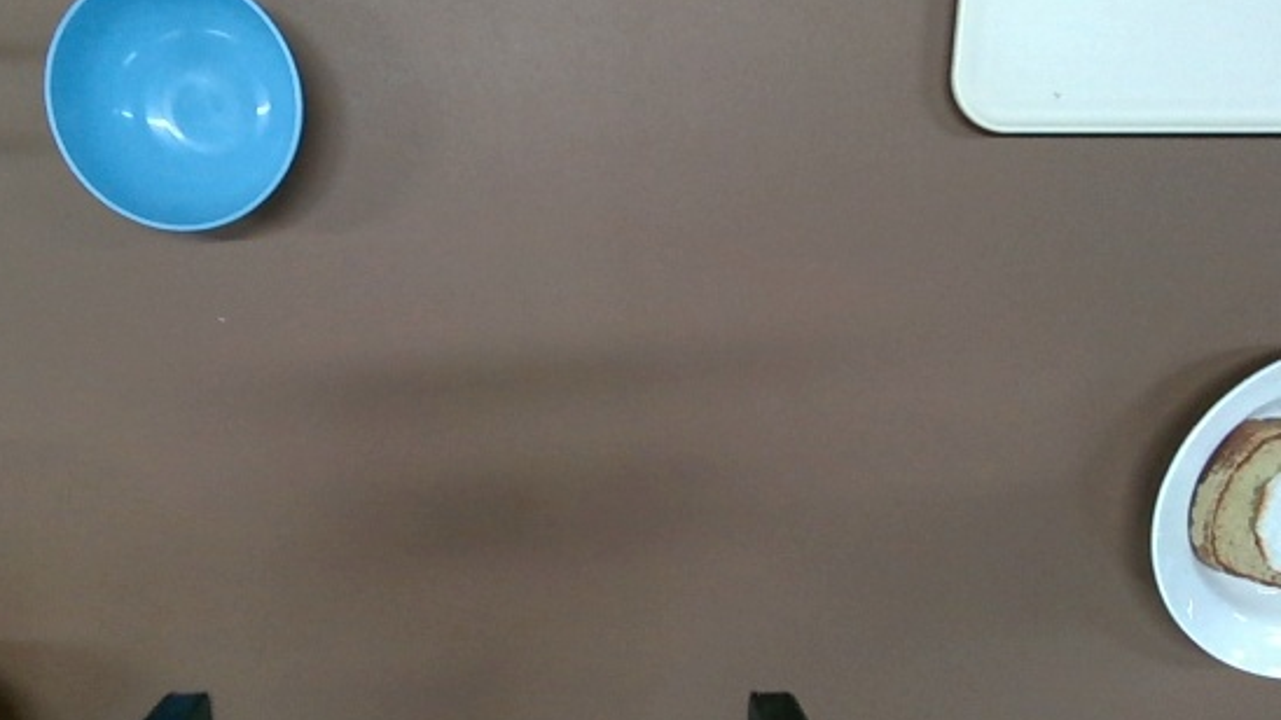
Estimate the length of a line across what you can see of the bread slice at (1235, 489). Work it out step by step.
Actual size ≈ 8.9 cm
Edges: (1235, 428), (1235, 573)
Apparent size = 573 − 428 = 145 px
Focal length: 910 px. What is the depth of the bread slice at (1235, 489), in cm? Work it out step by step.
Distance from the camera = focal length × actual size ÷ apparent size = 910 × 8.9 ÷ 145 = 55.9 cm
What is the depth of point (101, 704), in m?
0.609
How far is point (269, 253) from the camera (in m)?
0.542
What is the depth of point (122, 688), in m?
0.606
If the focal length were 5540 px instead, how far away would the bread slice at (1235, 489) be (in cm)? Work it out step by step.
Distance from the camera = focal length × actual size ÷ apparent size = 5540 × 8.9 ÷ 145 = 340.0 cm
